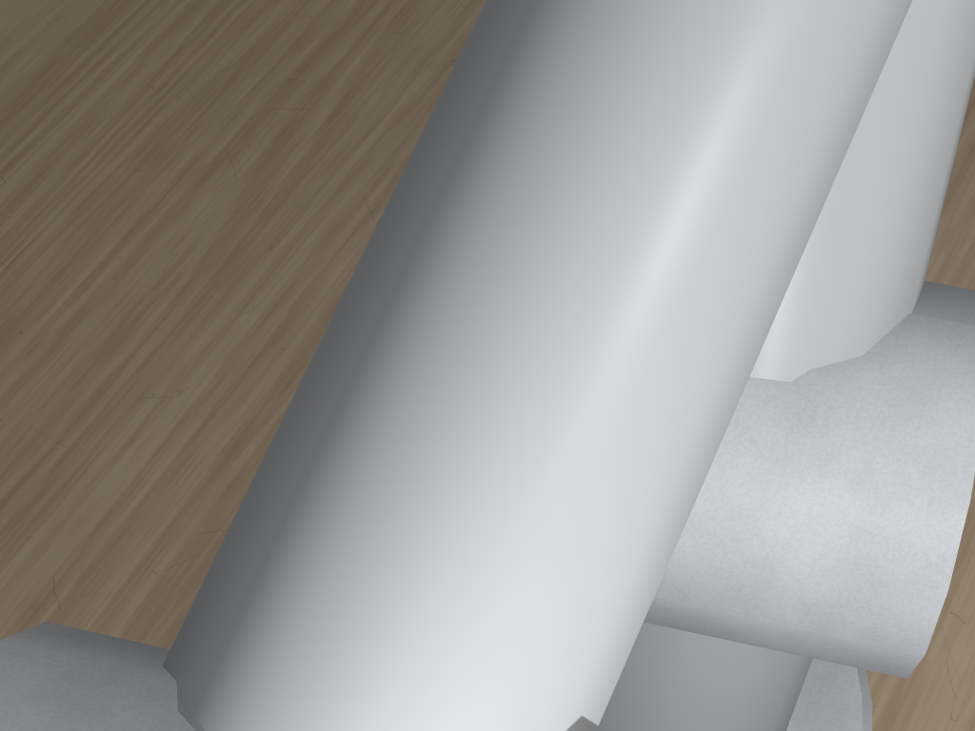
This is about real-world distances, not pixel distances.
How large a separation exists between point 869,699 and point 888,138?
23.7cm

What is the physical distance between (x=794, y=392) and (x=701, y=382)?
9.5 centimetres

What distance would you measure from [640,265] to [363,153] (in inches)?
17.83

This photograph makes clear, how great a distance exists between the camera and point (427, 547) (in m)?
0.274

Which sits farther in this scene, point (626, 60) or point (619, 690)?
point (619, 690)

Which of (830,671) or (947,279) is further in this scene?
(947,279)

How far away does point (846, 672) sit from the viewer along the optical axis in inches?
21.45

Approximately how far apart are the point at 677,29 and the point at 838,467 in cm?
12.7

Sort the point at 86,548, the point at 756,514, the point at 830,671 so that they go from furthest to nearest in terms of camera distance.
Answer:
the point at 86,548
the point at 830,671
the point at 756,514

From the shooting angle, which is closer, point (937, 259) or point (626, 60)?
point (626, 60)

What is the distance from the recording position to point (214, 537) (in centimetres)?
61.1

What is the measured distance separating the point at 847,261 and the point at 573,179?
0.110m

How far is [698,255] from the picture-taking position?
0.950ft

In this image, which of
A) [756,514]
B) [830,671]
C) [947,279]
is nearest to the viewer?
[756,514]

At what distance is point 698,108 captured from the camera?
0.955 feet

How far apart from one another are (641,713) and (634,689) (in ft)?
0.041

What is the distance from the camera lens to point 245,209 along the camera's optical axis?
0.706 metres

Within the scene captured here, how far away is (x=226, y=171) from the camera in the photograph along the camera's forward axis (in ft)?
2.357

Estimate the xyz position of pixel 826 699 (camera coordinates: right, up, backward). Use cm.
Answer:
(10.7, -10.5, -53.9)

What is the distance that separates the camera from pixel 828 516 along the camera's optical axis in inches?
15.02

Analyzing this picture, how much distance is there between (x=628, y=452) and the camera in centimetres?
28.5

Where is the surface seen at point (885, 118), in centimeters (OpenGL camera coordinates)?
(8.5, 5.3, -36.5)

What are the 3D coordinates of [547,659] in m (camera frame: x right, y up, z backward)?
(0.010, -0.048, -0.280)
